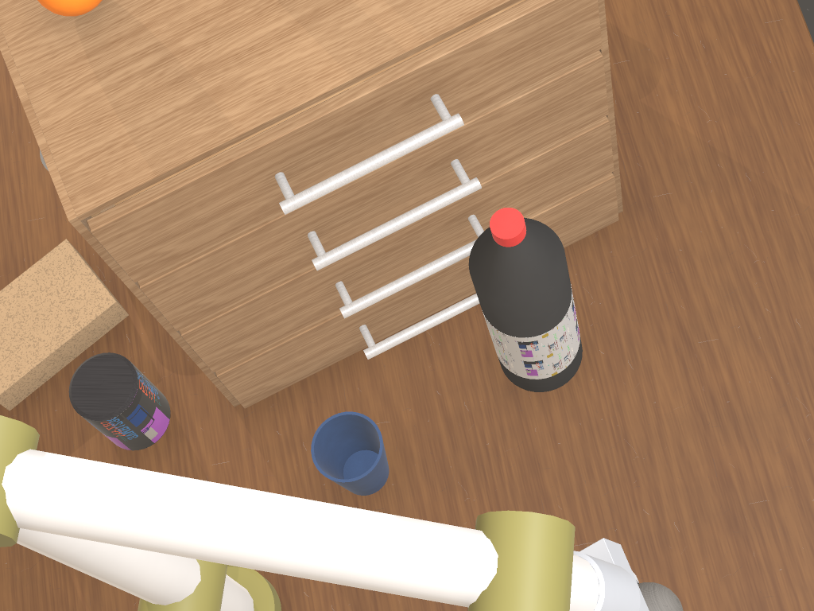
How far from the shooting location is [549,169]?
4.501ft

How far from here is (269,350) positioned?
1437 millimetres

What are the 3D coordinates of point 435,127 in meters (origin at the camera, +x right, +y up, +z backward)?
(0.023, 0.145, -1.164)

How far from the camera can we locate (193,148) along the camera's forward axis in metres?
1.133

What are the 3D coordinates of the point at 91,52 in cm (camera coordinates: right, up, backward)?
(-26.3, 21.1, -118.8)

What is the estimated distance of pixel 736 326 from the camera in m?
1.474

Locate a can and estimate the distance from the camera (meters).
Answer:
(119, 401), 1.444 meters

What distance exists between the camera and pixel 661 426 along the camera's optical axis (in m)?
1.447

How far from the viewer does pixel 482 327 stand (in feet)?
5.001

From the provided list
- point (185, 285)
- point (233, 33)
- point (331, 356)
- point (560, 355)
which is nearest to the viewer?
point (233, 33)

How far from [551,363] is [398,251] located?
0.622 feet

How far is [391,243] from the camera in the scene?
135.9cm

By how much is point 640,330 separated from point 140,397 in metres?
0.522

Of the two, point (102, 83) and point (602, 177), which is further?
point (602, 177)

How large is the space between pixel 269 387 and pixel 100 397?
176mm

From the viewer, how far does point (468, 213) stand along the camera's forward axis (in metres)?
1.376

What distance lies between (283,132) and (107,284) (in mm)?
561

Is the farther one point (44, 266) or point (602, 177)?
point (44, 266)
